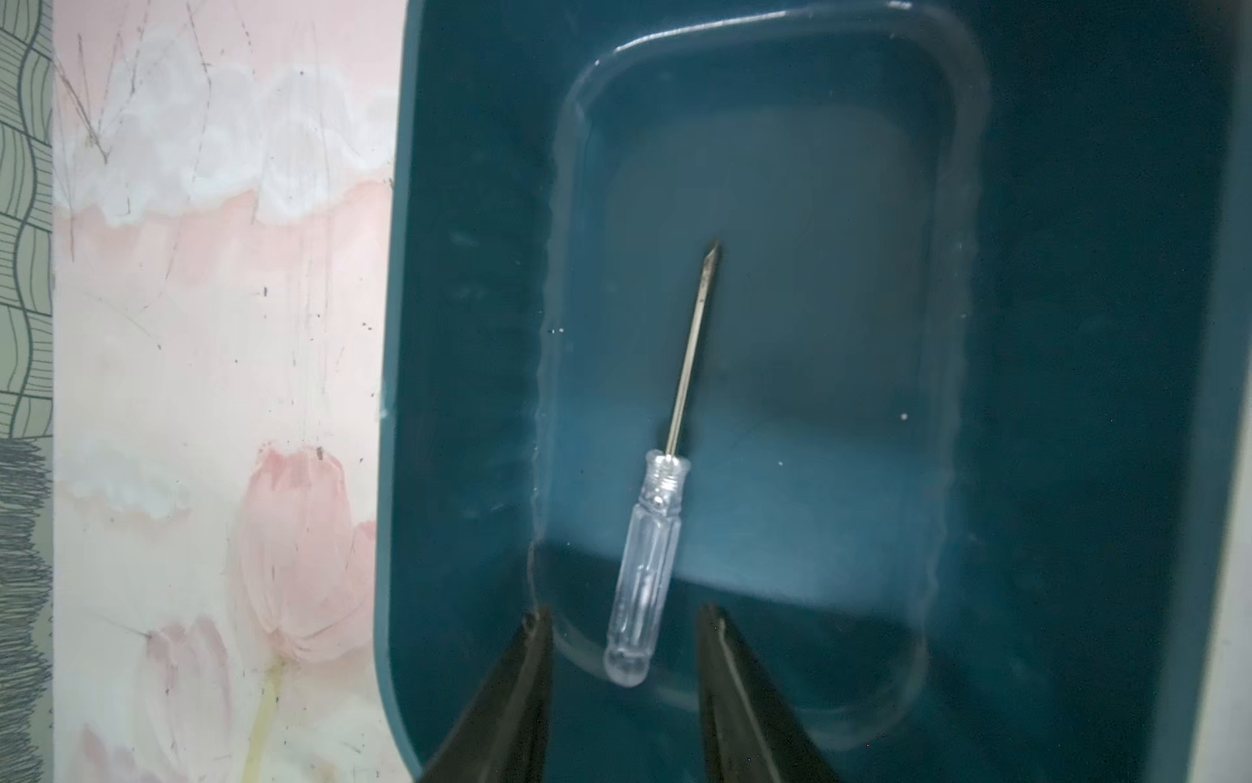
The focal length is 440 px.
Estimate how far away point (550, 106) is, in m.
0.159
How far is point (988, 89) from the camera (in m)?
0.120
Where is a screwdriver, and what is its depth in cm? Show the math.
Pixel: (645, 572)
Opposite edges: (621, 686), (715, 241)
Size in the image = sqrt((715 - 621)^2 + (686 - 241)^2) = 455 px
Physical size: about 15.3 cm
Depth = focal length * physical size / size in the image = 440 * 15.3 / 455 = 14.8 cm
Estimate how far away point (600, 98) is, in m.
0.161
